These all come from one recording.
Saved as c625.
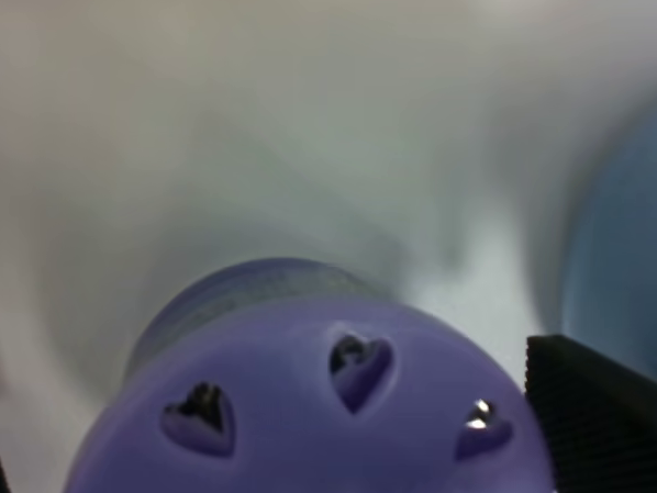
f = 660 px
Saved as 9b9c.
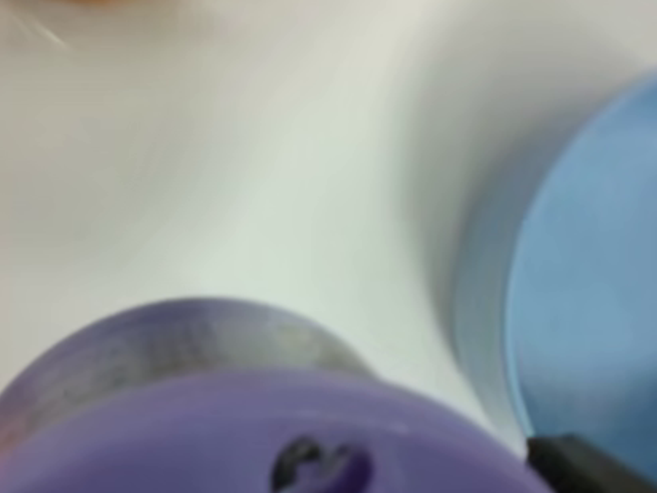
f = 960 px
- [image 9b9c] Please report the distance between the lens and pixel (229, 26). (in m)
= 0.241
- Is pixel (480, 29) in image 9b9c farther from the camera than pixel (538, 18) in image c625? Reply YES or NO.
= YES
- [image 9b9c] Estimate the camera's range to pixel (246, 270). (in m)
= 0.243
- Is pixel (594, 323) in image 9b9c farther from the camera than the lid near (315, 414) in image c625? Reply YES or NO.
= YES
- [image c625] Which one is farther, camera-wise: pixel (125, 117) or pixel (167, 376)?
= pixel (125, 117)
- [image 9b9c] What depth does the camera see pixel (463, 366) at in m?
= 0.253
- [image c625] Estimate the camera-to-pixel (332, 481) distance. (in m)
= 0.089
